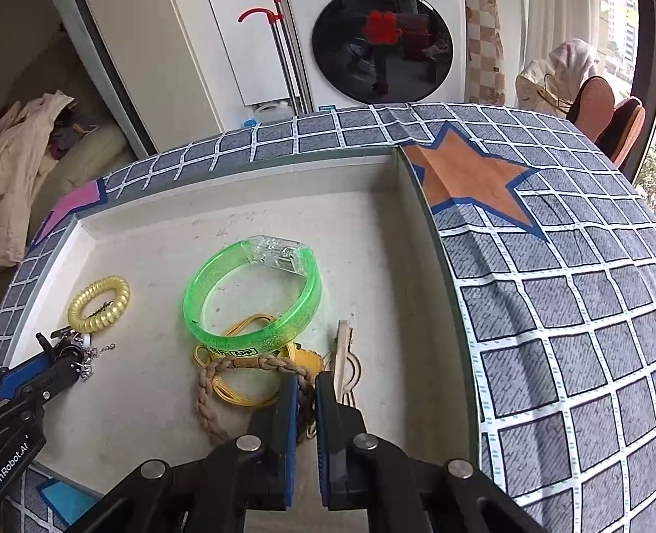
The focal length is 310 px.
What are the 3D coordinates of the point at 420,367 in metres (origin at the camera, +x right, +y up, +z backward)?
(0.043, -0.045, -0.134)

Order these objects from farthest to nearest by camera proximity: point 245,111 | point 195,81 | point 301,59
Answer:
1. point 245,111
2. point 301,59
3. point 195,81

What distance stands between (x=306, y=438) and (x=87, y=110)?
128.9 cm

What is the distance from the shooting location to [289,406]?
0.09 meters

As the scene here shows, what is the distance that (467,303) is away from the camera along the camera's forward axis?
0.505 ft

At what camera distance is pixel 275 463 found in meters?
0.07

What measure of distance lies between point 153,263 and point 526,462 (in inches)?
10.23

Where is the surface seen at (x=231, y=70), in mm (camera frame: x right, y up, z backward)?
(-347, 771, -984)

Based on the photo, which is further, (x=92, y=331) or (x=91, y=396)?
(x=92, y=331)

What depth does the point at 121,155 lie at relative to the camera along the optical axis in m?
0.87

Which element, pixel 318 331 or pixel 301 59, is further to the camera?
pixel 301 59

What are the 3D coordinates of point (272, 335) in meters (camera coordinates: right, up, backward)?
(-0.024, -0.030, -0.131)

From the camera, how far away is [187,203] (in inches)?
8.78

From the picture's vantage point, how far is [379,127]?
0.29 metres

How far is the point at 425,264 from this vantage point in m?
0.15

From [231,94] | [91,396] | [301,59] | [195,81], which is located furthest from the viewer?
[231,94]

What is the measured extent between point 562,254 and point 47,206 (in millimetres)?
1087

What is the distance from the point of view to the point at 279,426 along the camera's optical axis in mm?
79

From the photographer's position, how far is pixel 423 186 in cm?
21.7

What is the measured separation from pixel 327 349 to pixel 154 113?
1014 mm

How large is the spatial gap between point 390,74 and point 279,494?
1202 millimetres

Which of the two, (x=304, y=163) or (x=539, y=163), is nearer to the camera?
(x=304, y=163)

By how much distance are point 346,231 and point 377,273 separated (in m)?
0.04
